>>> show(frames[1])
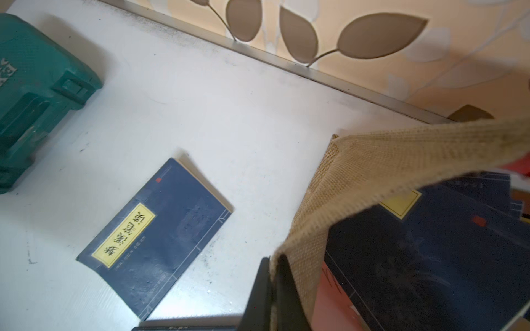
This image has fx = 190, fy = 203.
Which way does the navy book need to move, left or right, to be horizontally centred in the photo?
right
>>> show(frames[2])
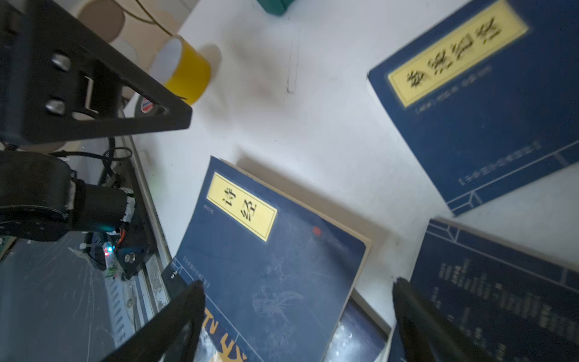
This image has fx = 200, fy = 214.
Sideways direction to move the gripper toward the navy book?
right
